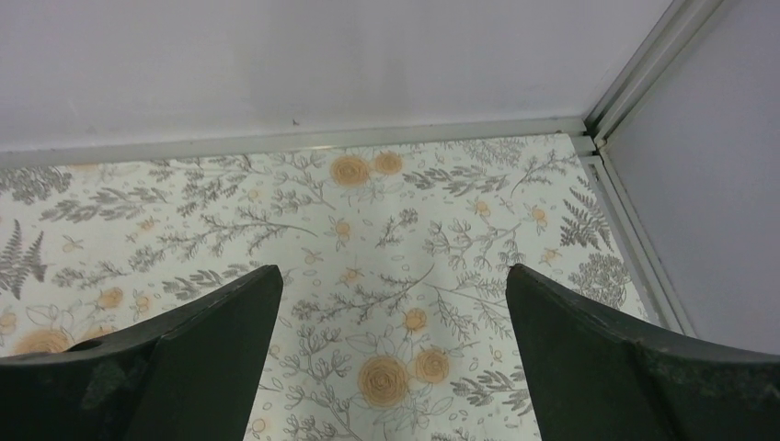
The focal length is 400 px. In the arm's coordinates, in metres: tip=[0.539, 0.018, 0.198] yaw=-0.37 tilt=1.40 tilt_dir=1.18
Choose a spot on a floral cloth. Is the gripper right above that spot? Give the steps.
Floral cloth: at (394, 227)
Going straight down, the gripper lands at: (375, 367)
Error right in the image ≈ 0.015 m
Error up in the image ≈ 0.127 m
Image right, in the arm's axes = (cos(yaw), sin(yaw)) = (cos(-0.37), sin(-0.37)) = (0.932, -0.362)
Image up, in the arm's axes = (-sin(yaw), cos(yaw)) = (0.362, 0.932)
Move = error right × image right + error up × image up = 0.015 × (0.932, -0.362) + 0.127 × (0.362, 0.932) = (0.060, 0.113) m
Goal = tip + move = (0.539, 0.018) + (0.060, 0.113) = (0.599, 0.131) m
Distance to move = √(0.060² + 0.113²) = 0.128 m
Lined up (within 0.02 m)? 0.128 ≥ 0.02, so no
